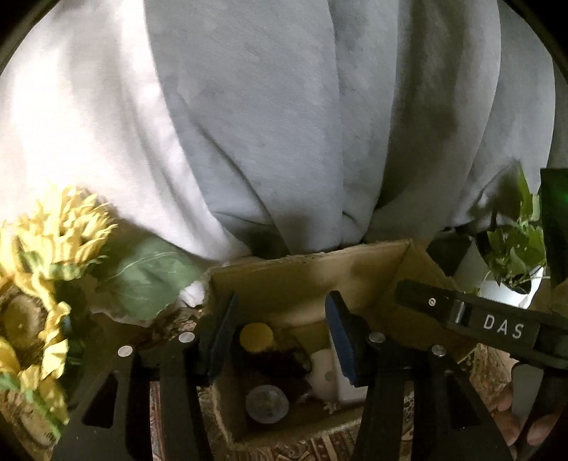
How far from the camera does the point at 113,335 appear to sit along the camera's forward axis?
0.237 m

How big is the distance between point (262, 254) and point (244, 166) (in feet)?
0.568

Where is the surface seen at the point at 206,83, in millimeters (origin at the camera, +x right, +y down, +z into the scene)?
(-54, -114, 121)

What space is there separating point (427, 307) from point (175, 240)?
0.720ft

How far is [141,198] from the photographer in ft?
0.517

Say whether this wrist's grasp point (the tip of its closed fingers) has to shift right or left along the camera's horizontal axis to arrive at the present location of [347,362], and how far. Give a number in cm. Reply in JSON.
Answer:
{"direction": "right", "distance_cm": 2.6}

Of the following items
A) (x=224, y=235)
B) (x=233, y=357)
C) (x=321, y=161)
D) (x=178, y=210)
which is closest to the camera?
(x=321, y=161)

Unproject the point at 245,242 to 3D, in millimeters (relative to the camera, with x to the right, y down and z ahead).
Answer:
(-51, 2, 309)

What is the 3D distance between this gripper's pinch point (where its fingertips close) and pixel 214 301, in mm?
77

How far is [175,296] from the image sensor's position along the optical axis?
17.1cm

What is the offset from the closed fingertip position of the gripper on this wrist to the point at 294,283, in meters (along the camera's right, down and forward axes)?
(0.014, 0.009, 0.087)

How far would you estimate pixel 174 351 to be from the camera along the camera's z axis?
0.066 meters

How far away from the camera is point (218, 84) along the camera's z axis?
11.7 centimetres

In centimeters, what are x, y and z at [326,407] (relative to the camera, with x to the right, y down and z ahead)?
(5.1, 19.2, 19.1)

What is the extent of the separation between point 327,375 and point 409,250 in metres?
0.175

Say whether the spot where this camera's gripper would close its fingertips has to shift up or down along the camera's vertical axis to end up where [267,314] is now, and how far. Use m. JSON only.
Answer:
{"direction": "down", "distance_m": 0.052}

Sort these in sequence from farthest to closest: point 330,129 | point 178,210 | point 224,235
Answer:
point 224,235 > point 178,210 > point 330,129

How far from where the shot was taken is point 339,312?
0.096 meters

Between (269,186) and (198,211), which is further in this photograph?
(198,211)

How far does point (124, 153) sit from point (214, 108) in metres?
0.082

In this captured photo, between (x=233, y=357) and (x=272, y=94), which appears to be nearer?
(x=272, y=94)

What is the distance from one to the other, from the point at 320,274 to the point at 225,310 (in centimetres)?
13.7

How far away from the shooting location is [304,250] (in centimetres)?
24.2

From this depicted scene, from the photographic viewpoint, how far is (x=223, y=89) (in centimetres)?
11.9

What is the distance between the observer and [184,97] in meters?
0.150

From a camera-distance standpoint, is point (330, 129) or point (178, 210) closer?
point (330, 129)

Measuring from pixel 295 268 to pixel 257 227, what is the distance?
110 millimetres
